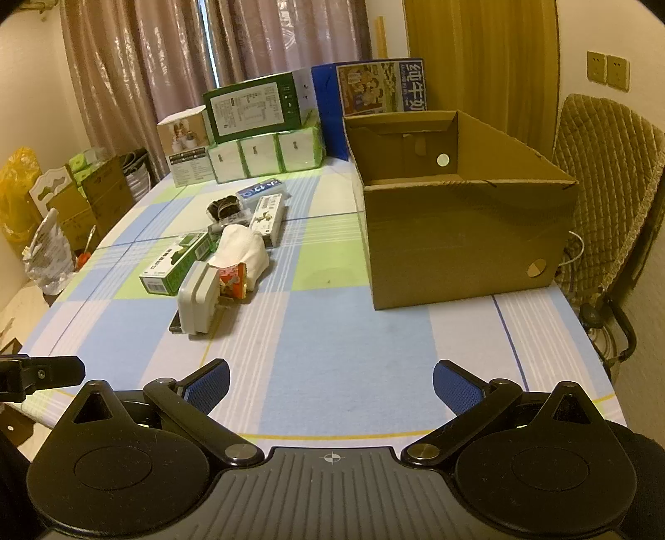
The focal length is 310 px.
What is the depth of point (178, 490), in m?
0.041
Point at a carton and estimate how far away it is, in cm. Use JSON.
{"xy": [107, 192], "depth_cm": 114.8}
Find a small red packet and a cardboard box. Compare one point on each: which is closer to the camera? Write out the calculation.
Small red packet: pixel (232, 276), depth ≈ 33.9 cm
Cardboard box: pixel (462, 210), depth ≈ 24.0 cm
Depths: 24.0 < 33.9
Answer: cardboard box
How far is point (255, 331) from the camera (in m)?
0.316
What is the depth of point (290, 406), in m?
0.245
